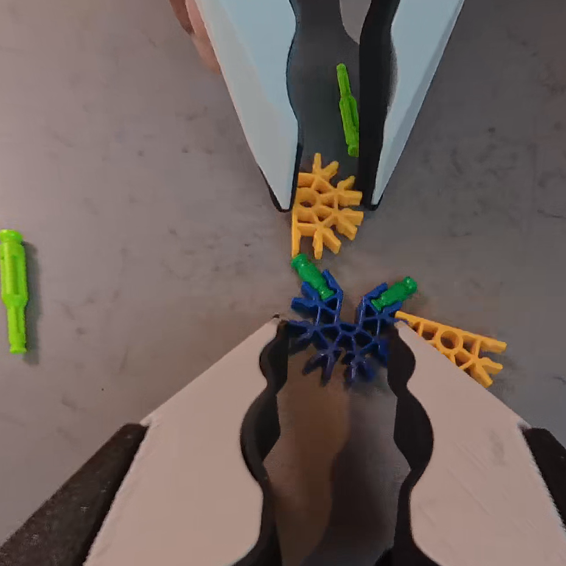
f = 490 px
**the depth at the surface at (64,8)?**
20.6 centimetres

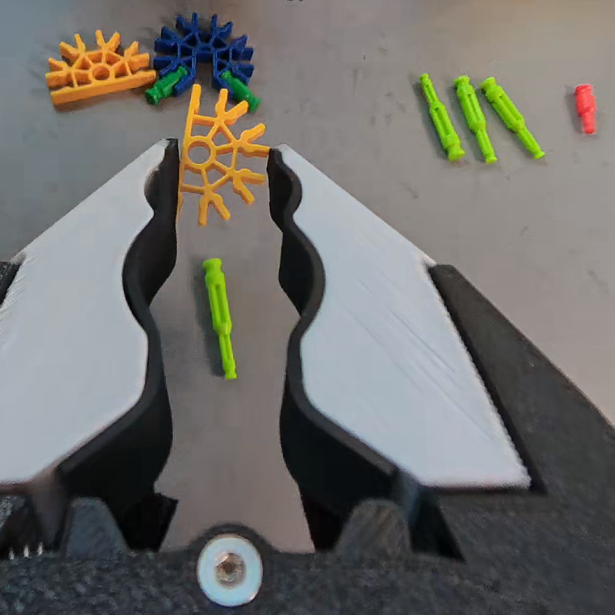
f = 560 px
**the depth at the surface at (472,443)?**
7.5 centimetres

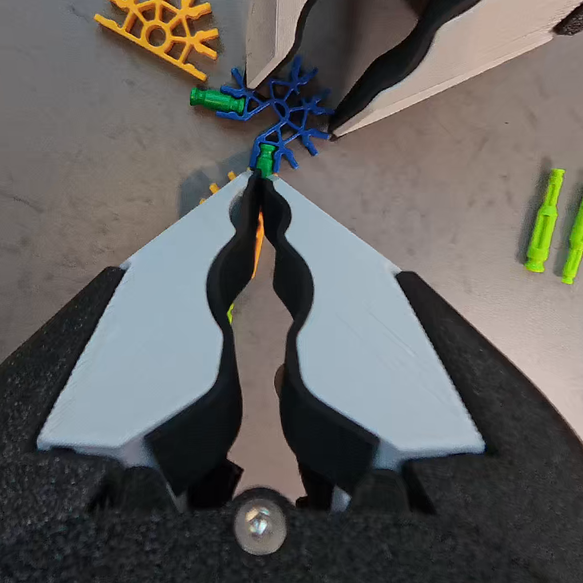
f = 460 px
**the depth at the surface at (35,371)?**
7.4 centimetres

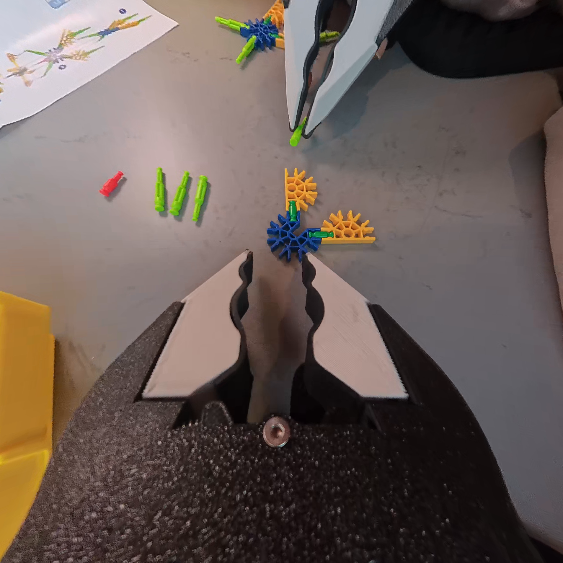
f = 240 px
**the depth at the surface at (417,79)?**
22.4 centimetres

